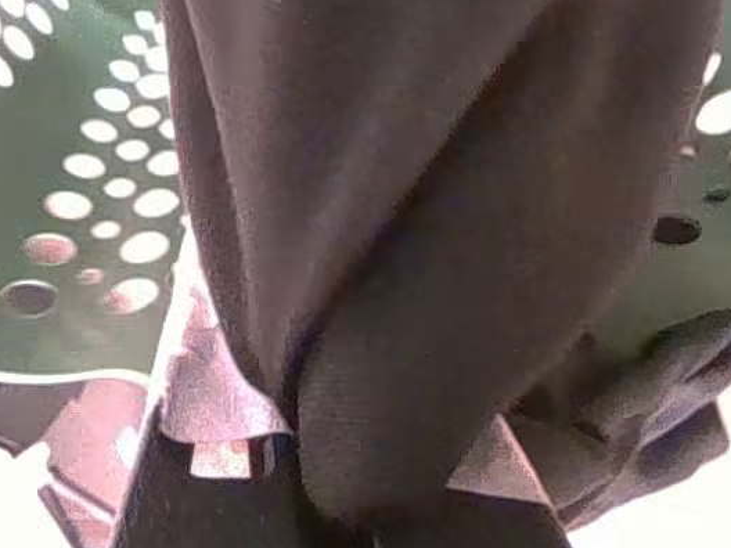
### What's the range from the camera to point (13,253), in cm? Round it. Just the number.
36

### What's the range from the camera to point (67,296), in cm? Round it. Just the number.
35

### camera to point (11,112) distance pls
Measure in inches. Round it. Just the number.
16

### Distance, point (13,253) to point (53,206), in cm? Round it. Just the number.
4

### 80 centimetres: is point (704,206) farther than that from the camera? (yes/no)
no

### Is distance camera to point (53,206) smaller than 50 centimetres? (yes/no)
yes

